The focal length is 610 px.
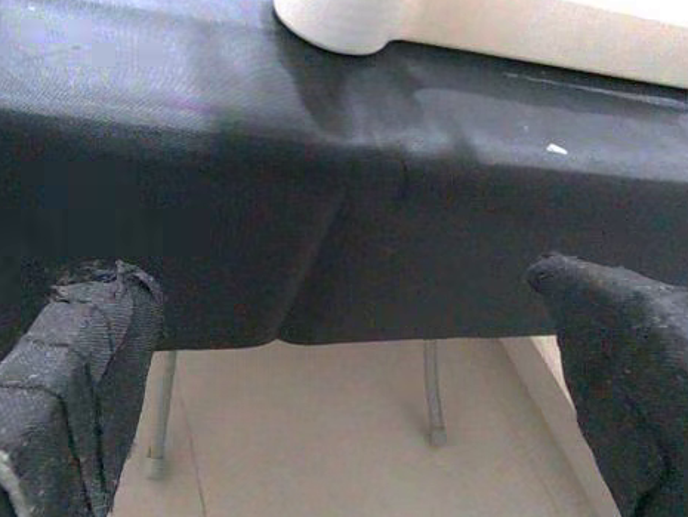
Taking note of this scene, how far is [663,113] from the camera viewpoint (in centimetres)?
32.9

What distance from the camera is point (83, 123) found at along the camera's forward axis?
176 mm

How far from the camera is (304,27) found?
0.242 meters

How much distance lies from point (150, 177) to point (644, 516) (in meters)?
0.159

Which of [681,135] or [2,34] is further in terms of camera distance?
[681,135]

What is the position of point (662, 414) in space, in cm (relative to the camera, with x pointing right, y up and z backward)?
(3.8, -1.8, -7.5)

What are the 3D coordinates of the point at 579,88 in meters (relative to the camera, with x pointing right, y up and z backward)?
(0.122, 0.089, -0.314)

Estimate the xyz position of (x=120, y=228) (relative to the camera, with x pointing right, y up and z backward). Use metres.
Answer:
(-0.075, 0.010, -0.196)

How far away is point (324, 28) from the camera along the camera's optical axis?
0.786 ft

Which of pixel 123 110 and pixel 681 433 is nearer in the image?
pixel 681 433

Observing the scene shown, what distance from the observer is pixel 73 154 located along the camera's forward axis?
176 millimetres

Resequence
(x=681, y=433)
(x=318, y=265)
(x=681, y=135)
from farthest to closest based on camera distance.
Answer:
(x=681, y=135), (x=318, y=265), (x=681, y=433)

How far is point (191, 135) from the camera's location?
19.0 centimetres

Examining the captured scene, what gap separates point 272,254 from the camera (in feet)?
0.733

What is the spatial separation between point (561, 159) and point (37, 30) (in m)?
0.209

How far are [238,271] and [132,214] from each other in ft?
0.154

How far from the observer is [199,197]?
19.8 centimetres

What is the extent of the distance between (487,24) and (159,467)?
72.3 centimetres

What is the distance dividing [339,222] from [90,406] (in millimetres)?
160

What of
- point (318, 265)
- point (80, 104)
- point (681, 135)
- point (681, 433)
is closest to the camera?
point (681, 433)

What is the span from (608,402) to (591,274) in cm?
2.0

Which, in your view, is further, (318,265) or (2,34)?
(318,265)

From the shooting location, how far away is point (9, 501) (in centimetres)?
5.9
